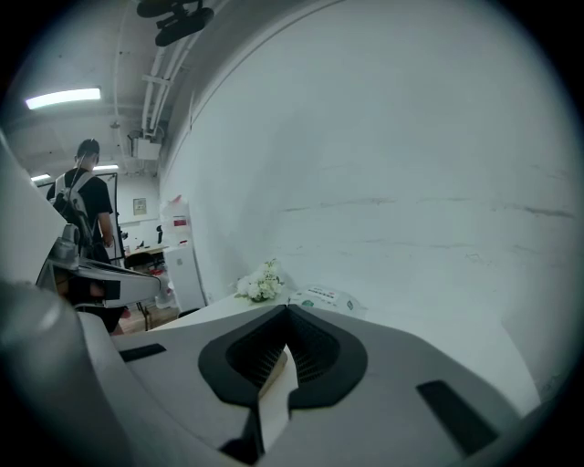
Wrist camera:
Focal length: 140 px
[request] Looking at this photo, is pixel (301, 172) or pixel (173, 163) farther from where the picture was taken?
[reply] Pixel (173, 163)
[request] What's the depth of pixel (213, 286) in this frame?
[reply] 109.0 cm
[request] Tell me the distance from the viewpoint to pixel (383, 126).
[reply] 25.0 cm
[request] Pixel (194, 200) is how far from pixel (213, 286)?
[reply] 78.1 cm
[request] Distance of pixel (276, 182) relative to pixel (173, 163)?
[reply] 214.9 cm
